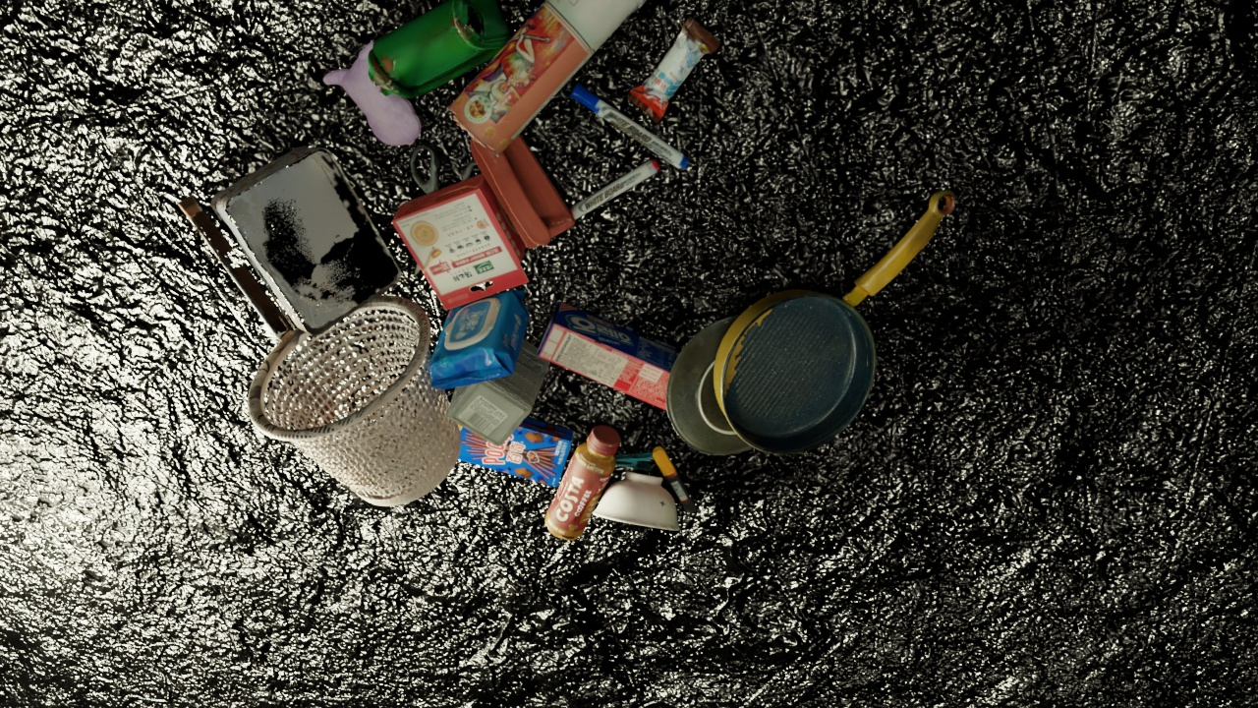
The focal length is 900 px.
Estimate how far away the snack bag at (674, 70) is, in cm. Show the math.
Opposite edges: (705, 29), (640, 109)
True size ≈ 10.6 cm
Size in pixels = √((705 − 640)² + (109 − 29)²) = 103 px
Depth = focal length × true size ÷ size in pixels = 900 × 10.6 ÷ 103 = 92.6 cm
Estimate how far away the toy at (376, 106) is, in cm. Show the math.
Opposite edges: (353, 62), (412, 144)
True size ≈ 10.7 cm
Size in pixels = √((412 − 353)² + (144 − 62)²) = 101 px
Depth = focal length × true size ÷ size in pixels = 900 × 10.7 ÷ 101 = 95.3 cm
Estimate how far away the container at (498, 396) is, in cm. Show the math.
Opposite edges: (533, 345), (463, 427)
True size ≈ 13.2 cm
Size in pixels = √((533 − 463)² + (427 − 345)²) = 108 px
Depth = focal length × true size ÷ size in pixels = 900 × 13.2 ÷ 108 = 110.0 cm
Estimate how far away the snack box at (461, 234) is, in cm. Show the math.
Opposite edges: (434, 191), (492, 294)
True size ≈ 13.5 cm
Size in pixels = √((492 − 434)² + (294 − 191)²) = 118 px
Depth = focal length × true size ÷ size in pixels = 900 × 13.5 ÷ 118 = 103.0 cm
